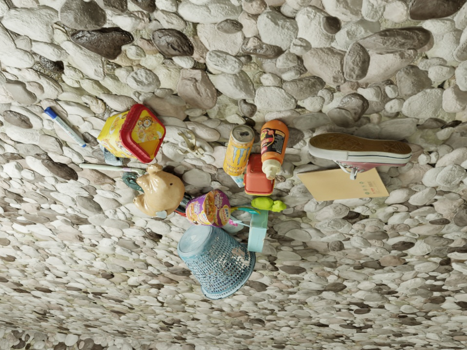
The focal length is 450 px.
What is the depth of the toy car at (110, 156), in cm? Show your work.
Endpoints: (100, 148), (122, 162)
Actual span ≈ 7.2 cm
Span in the image = √((122 − 100)² + (162 − 148)²) = 26 px
Distance from the camera = focal length × actual span / span in the image = 450 × 7.2 / 26 = 124.6 cm
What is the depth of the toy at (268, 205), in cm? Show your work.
Endpoints: (251, 201), (286, 207)
Actual span ≈ 10.6 cm
Span in the image = √((286 − 251)² + (207 − 201)²) = 36 px
Distance from the camera = focal length × actual span / span in the image = 450 × 10.6 / 36 = 132.5 cm
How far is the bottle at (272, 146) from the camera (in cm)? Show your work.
Endpoints: (274, 119), (274, 179)
Actual span ≈ 13.4 cm
Span in the image = 179 − 119 = 60 px
Distance from the camera = focal length × actual span / span in the image = 450 × 13.4 / 60 = 100.5 cm
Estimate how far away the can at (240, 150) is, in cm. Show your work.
Endpoints: (245, 124), (232, 176)
Actual span ≈ 13.0 cm
Span in the image = √((245 − 232)² + (176 − 124)²) = 54 px
Distance from the camera = focal length × actual span / span in the image = 450 × 13.0 / 54 = 108.3 cm
